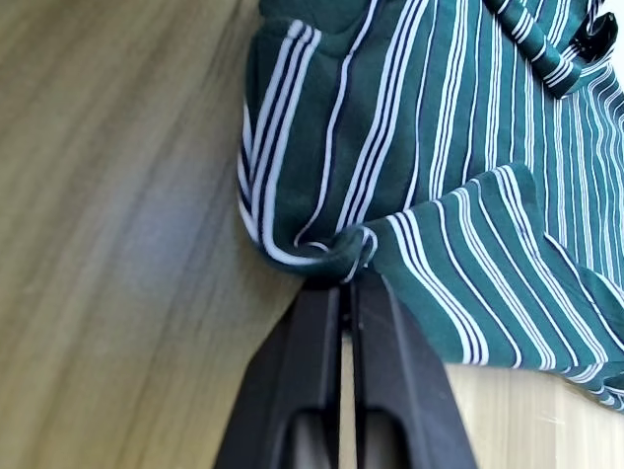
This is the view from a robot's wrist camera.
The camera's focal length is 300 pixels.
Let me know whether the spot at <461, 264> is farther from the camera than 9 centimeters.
yep

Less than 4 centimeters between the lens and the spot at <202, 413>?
nope

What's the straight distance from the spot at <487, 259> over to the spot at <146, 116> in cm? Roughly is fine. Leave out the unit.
16

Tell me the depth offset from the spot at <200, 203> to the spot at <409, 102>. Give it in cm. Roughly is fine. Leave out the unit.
4

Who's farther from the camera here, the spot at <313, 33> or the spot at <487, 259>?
spot at <487, 259>

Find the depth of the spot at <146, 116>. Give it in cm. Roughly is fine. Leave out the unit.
10

